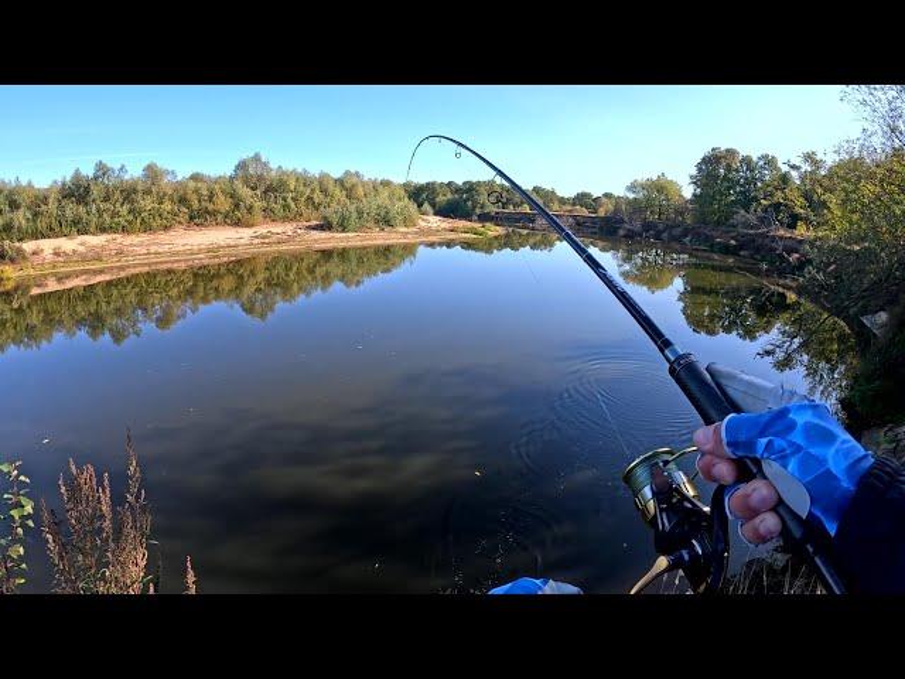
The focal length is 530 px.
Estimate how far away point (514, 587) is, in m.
1.326
